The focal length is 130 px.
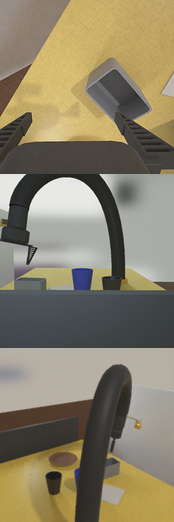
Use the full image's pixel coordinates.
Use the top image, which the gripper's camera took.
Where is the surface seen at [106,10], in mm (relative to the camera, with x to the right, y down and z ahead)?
(32, -129, 217)

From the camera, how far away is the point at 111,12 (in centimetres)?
21.8

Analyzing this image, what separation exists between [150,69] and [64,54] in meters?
0.170

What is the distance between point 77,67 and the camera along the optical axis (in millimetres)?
266

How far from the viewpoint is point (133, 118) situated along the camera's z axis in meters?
0.226

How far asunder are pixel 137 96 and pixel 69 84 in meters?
0.145

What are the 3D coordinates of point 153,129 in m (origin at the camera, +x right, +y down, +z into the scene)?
(0.156, 0.101, 0.312)

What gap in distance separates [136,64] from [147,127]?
0.520 feet

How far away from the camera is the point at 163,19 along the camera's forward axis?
8.51 inches

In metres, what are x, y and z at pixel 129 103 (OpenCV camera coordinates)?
(0.086, 0.035, 0.267)

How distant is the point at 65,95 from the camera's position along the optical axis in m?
0.298

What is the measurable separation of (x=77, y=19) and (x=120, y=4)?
0.075 metres

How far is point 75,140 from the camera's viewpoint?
358 millimetres

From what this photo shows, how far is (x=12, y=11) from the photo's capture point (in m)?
0.357

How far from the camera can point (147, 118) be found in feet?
0.985

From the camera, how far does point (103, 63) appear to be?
0.827 ft
